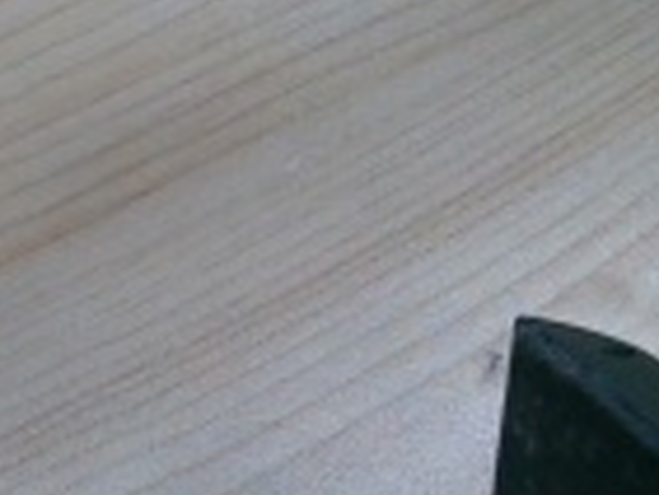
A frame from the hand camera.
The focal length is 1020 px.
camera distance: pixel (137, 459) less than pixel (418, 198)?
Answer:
yes
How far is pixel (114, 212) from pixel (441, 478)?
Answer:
around 64 millimetres
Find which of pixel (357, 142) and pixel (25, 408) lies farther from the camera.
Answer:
pixel (357, 142)
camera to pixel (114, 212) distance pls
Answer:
around 159 millimetres
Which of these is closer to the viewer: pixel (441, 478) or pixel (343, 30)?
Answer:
pixel (441, 478)
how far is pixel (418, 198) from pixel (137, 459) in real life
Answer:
around 59 millimetres
